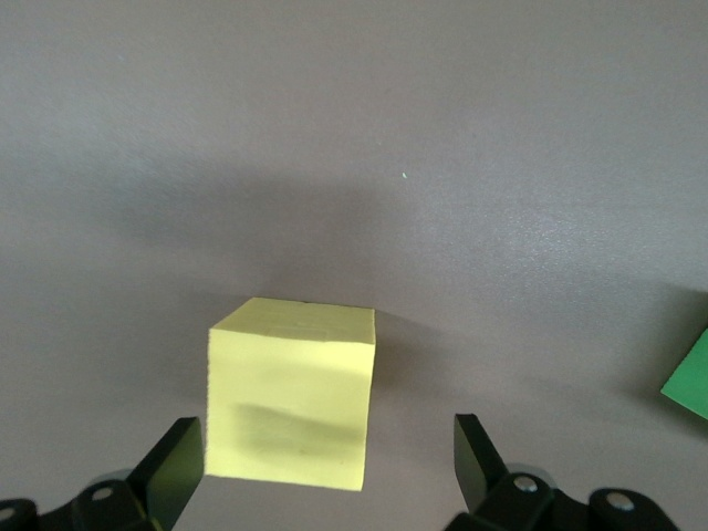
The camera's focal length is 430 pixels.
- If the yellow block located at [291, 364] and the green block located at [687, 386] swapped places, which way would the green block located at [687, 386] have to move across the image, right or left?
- left
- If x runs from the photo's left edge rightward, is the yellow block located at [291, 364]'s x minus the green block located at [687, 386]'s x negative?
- yes
